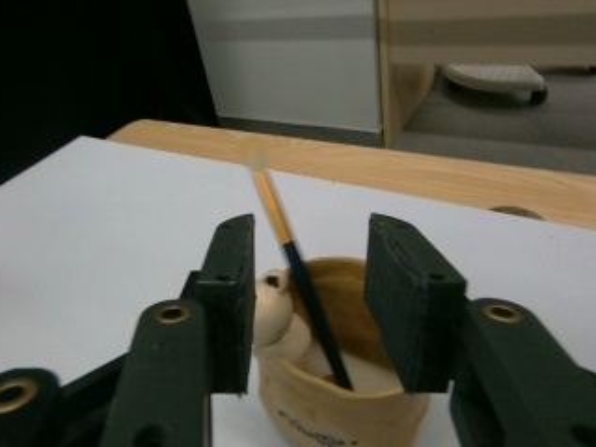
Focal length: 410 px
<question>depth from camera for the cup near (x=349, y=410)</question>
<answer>14.7cm</answer>
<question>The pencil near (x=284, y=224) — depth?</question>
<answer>19.4cm</answer>
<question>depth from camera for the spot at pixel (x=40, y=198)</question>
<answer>44.4cm</answer>
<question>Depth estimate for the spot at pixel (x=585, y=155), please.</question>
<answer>133.0cm</answer>
